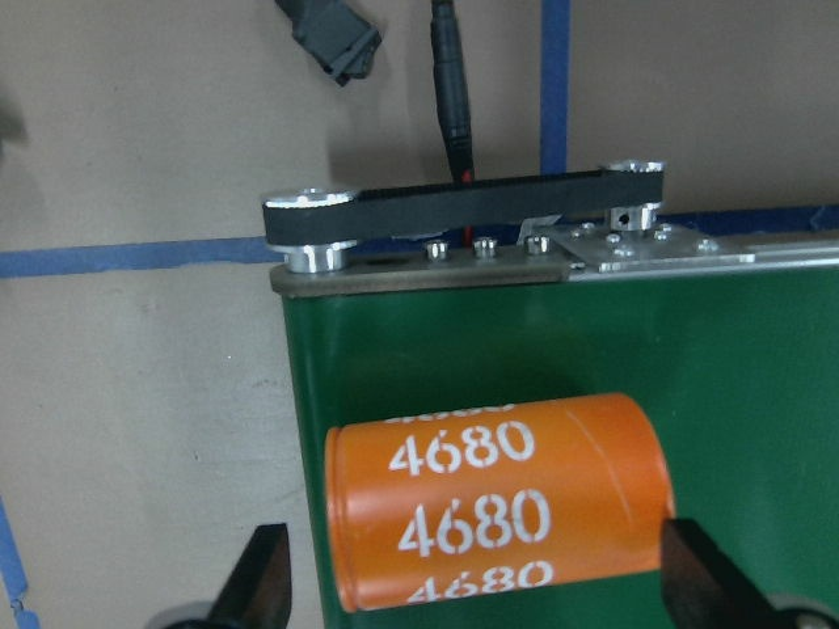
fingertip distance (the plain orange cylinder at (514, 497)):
1.0 inches
